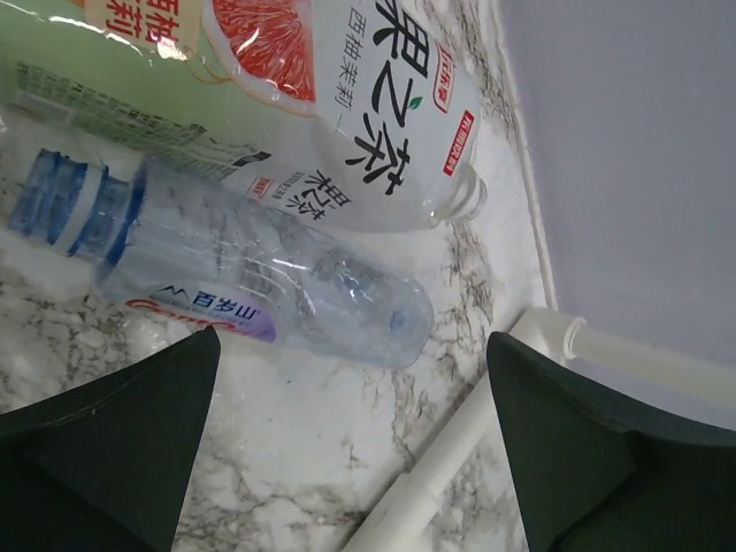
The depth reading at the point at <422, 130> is 168 millimeters.
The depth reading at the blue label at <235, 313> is 222 millimeters.
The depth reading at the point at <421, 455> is 332 millimeters.
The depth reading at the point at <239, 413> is 234 millimeters.
